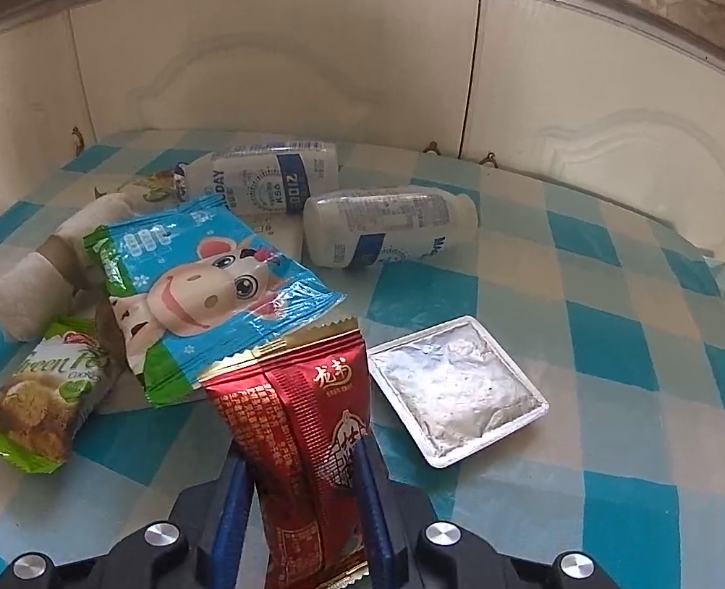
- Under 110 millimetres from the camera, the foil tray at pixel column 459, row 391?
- No.
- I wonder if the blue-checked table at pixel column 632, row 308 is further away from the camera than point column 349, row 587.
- Yes.
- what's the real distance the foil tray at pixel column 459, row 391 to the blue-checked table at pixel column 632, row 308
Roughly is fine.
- It's about 156 millimetres.
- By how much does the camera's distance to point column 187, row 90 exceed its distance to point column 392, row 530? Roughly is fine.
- 308 millimetres farther.
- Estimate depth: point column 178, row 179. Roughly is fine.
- Roughly 238 millimetres from the viewpoint.
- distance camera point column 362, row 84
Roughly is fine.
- It's about 361 millimetres away.
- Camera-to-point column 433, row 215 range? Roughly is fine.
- The camera is 235 millimetres from point column 433, row 215.
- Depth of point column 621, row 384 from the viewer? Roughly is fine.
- Estimated at 201 millimetres.
